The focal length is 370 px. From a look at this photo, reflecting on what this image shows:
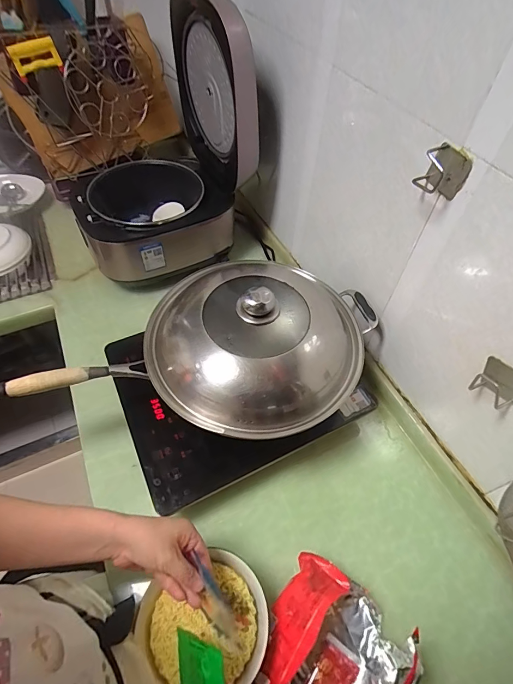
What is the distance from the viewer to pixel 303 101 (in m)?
0.65

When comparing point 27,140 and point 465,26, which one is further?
point 27,140

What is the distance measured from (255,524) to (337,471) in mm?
158

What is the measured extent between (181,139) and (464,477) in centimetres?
120.5

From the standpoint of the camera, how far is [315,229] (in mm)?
795

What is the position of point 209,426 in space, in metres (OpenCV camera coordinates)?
(-0.062, 0.111, 0.492)

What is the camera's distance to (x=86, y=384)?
70.9cm

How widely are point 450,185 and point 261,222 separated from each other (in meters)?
0.64

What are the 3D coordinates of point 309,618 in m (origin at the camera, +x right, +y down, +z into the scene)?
(0.065, 0.334, 0.454)

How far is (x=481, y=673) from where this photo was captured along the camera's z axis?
1.545 ft

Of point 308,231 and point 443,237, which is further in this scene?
point 308,231

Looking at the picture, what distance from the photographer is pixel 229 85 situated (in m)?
0.64

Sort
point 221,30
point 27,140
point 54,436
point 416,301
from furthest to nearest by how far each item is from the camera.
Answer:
point 54,436, point 27,140, point 221,30, point 416,301

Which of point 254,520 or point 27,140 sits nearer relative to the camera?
point 254,520

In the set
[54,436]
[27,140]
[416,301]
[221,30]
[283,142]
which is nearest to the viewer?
[416,301]

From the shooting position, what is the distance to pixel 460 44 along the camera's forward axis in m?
0.37

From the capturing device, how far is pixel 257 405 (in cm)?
48.5

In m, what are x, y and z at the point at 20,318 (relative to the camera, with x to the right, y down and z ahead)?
(-0.515, -0.052, 0.812)

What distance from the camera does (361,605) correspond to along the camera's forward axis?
50.9 centimetres

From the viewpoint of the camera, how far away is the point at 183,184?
0.89 metres

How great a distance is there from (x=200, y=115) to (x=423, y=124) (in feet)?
1.80

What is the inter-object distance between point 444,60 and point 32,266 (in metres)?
0.91

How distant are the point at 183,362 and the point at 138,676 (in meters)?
0.38
